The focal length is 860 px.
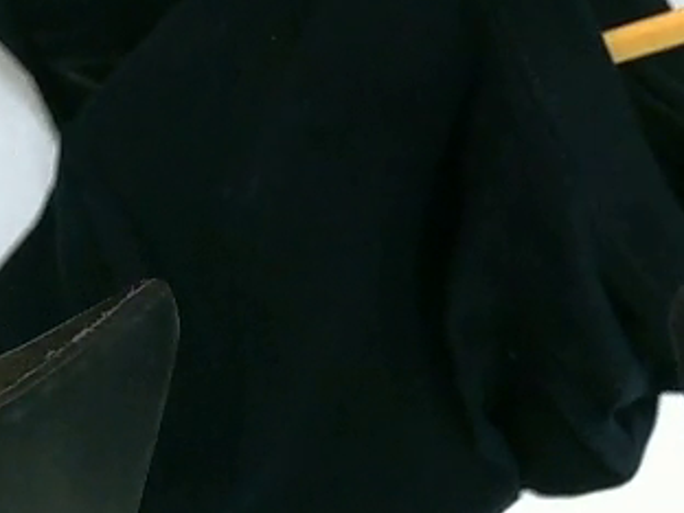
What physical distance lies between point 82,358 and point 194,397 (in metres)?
0.143

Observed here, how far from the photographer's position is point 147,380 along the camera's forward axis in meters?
0.140

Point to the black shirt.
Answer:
(351, 213)

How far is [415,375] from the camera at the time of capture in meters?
0.244

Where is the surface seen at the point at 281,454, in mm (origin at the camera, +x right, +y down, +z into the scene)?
(-17, 58, 258)

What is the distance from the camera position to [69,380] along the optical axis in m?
0.111

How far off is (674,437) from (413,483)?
0.143m

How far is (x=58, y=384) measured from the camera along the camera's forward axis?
108 mm

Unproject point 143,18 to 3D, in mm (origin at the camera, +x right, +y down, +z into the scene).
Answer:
(-73, -88, 321)

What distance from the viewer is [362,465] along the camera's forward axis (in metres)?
0.259

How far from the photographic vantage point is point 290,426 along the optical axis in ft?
0.831

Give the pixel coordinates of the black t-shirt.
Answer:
[373, 172]

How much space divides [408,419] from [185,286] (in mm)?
74

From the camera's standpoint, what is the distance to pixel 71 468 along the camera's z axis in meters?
0.112

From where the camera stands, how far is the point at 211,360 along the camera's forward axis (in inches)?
9.82
